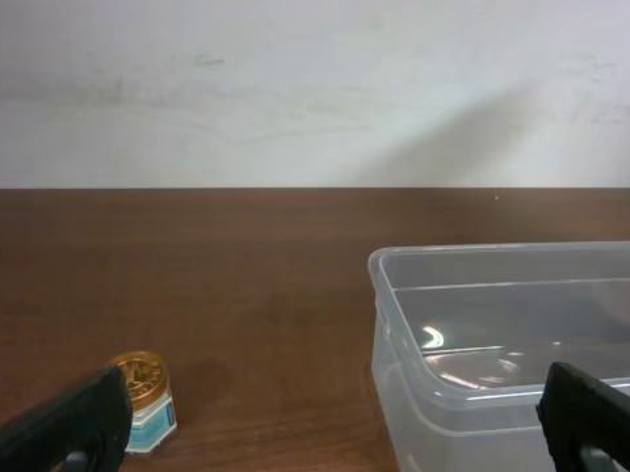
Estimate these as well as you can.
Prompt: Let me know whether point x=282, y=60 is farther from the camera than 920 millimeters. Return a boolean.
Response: false

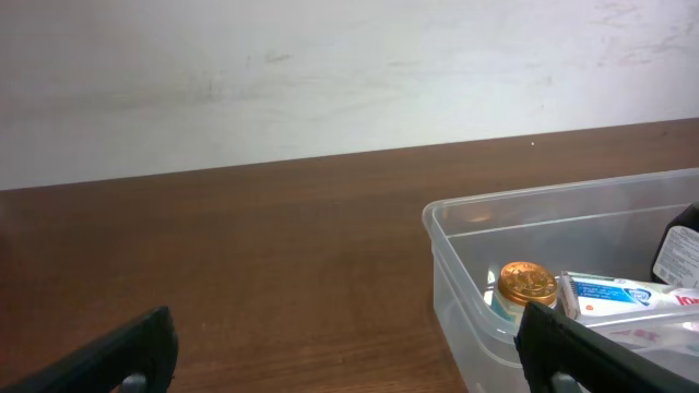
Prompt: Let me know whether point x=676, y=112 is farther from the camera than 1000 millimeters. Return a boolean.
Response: false

